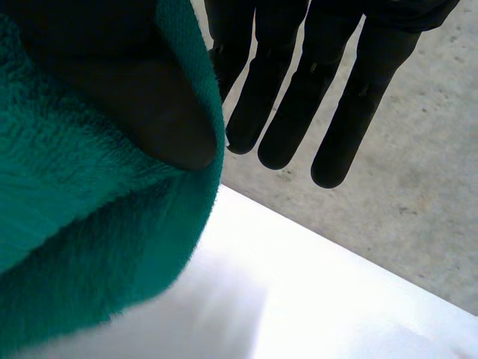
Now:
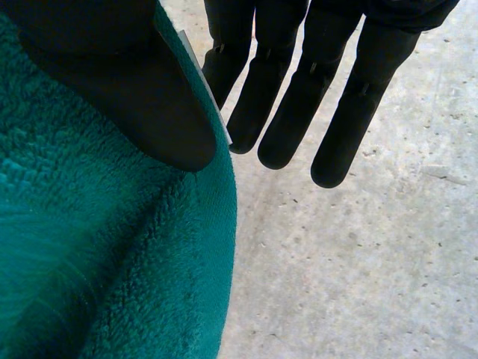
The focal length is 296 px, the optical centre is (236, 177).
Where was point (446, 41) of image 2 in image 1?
out of view
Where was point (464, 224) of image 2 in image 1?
out of view
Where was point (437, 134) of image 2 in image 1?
out of view
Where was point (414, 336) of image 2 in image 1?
[427, 96]
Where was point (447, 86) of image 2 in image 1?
out of view
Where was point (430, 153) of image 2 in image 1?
out of view
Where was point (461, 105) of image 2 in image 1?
out of view
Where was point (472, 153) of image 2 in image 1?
out of view
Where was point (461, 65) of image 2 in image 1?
out of view
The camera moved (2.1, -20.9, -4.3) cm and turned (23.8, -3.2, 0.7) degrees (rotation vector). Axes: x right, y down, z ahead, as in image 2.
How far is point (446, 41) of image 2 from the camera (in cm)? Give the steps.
Match in image 1: out of view, so can't triangulate
Estimated depth ≈ 58.4 cm
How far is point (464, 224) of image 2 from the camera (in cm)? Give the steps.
Match in image 1: out of view, so can't triangulate
Estimated depth ≈ 50.7 cm
